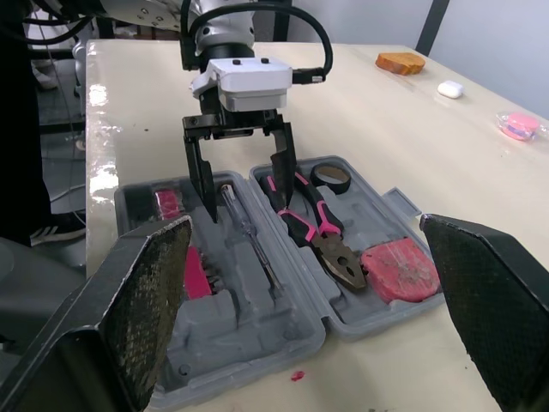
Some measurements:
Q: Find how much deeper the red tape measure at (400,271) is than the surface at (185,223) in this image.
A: 0.171 meters
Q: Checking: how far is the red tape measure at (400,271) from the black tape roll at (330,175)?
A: 0.132 meters
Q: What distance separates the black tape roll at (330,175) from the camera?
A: 0.361 meters
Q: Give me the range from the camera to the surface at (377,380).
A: 0.218 meters
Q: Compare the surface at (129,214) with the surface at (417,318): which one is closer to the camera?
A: The surface at (417,318)
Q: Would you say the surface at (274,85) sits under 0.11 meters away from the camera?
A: No
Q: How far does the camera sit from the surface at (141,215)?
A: 0.298 meters
